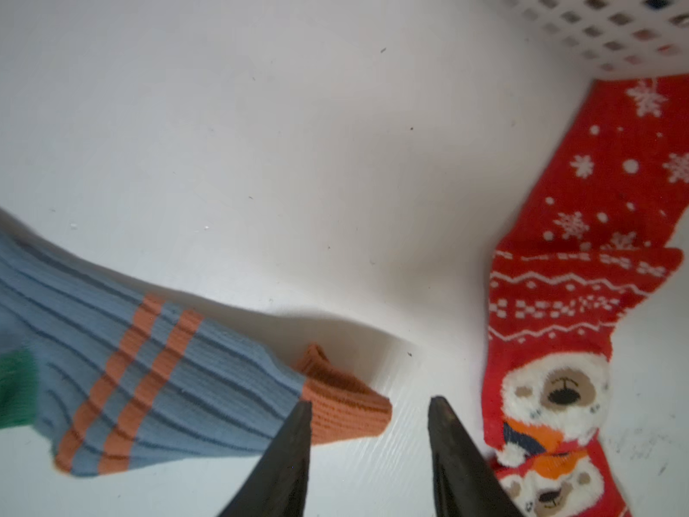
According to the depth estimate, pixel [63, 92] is 13.2 cm from the camera.
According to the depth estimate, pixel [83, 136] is 13.4 cm from the camera.
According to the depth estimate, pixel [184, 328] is 14.8 cm from the camera.
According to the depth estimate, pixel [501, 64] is 14.1 cm from the camera.
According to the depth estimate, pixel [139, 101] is 13.3 cm from the camera.
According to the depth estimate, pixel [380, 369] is 15.9 cm from the camera.
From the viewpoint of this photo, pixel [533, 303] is 13.7 cm away.
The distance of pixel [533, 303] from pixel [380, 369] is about 8.4 cm.
